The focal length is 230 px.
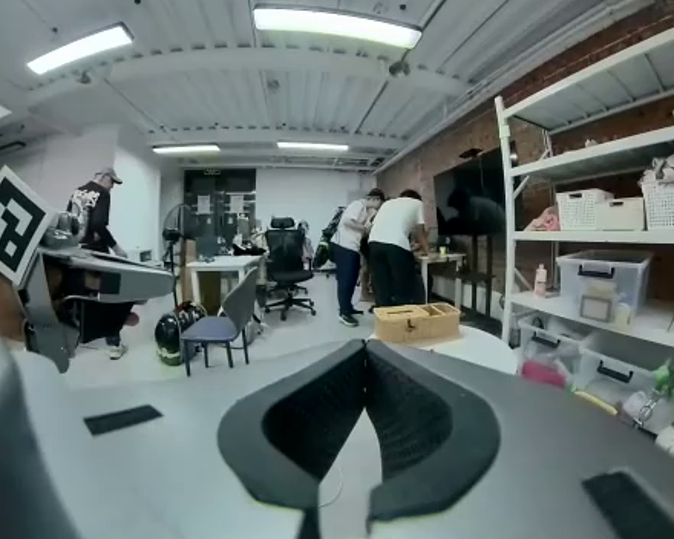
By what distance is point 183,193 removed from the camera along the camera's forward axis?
5.305 meters

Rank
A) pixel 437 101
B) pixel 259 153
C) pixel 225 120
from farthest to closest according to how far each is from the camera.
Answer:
pixel 259 153, pixel 225 120, pixel 437 101

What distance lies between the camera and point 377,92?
2391 millimetres

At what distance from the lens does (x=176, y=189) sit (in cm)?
518.2

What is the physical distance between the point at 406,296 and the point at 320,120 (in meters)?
3.180

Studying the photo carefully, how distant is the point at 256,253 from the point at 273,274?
0.550m

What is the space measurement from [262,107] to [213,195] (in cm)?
316.9

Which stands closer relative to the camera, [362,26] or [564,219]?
[564,219]

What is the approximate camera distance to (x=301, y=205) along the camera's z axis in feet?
18.107

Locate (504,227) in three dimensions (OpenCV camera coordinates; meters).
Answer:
(1.315, -0.303, 1.521)

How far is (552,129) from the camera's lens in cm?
116.3

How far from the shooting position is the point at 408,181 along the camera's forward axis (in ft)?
13.208

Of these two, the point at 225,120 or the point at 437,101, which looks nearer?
the point at 437,101

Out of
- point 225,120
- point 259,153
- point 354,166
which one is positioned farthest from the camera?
point 354,166

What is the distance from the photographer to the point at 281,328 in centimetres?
266.3

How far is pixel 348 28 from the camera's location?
1.109 meters

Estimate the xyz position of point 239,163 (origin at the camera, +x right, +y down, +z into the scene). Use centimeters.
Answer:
(-235.0, -242.2, 498.3)

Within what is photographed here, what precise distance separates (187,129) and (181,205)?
73.92 inches

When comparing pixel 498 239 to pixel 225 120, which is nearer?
pixel 498 239

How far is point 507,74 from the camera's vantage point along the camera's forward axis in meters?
1.337

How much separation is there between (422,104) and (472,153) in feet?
5.351

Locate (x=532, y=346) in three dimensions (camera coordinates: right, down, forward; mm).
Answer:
(1200, 536, 1151)

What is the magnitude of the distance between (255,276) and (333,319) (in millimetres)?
1483
